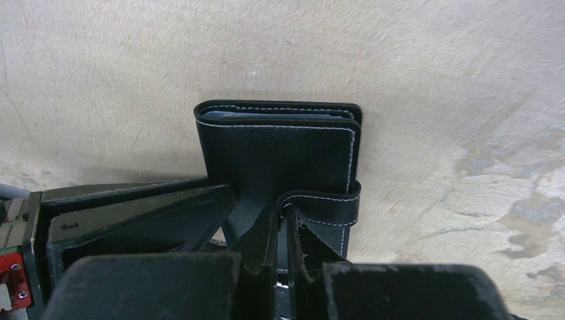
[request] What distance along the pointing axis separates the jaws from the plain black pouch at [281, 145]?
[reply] 1.8 cm.
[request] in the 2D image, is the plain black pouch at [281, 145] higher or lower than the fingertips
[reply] Higher.
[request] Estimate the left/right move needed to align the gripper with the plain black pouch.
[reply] Left by 0.1 cm.
